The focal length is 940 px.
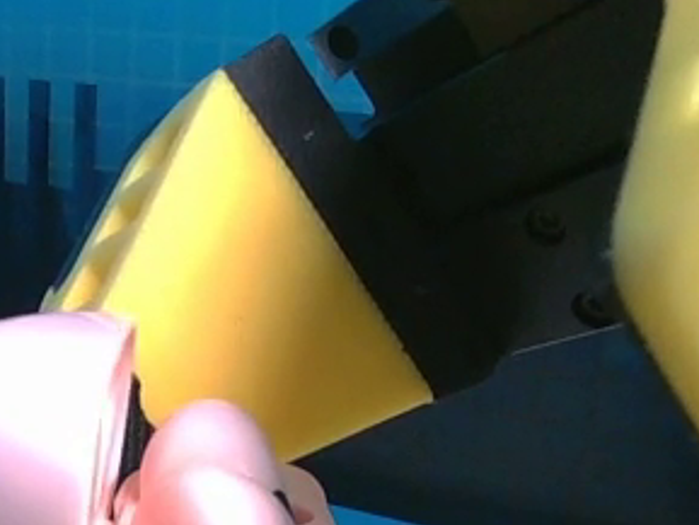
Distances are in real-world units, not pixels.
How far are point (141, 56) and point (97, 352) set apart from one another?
693 millimetres

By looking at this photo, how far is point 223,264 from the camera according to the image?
0.12m

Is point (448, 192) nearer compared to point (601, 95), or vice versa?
point (601, 95)

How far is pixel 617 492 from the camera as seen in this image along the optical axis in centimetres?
68.5

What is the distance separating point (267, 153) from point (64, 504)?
8.1 centimetres

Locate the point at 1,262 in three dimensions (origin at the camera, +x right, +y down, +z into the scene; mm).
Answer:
(-301, -1, 787)

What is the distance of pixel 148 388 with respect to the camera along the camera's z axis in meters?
0.11

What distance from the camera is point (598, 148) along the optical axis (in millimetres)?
137

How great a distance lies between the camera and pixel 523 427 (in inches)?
27.34

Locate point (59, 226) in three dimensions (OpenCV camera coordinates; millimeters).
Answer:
(-242, -31, 766)

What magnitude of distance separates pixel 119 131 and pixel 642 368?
1.387 feet

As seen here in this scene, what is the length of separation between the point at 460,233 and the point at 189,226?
0.162 ft

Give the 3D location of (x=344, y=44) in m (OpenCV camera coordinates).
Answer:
(-0.001, -0.036, 0.162)

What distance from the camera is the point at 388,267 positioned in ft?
0.47

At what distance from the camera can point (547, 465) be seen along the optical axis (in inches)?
27.33

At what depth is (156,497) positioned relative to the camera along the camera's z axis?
0.210ft

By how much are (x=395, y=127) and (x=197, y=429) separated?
9.0 centimetres

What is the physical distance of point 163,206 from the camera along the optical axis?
0.384 feet

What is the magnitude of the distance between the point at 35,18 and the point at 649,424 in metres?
0.55
